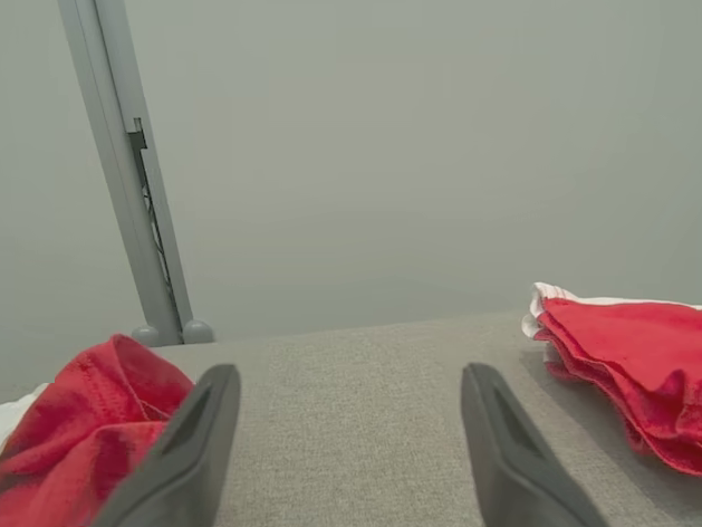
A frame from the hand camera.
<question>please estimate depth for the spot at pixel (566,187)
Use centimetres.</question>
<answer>70.6cm</answer>
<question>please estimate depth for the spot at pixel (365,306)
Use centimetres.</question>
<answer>75.5cm</answer>
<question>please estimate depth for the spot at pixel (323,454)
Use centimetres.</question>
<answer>26.6cm</answer>
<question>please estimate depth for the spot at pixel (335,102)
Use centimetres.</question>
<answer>66.5cm</answer>
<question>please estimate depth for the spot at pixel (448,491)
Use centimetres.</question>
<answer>23.7cm</answer>
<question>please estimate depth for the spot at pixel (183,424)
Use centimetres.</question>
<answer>8.7cm</answer>
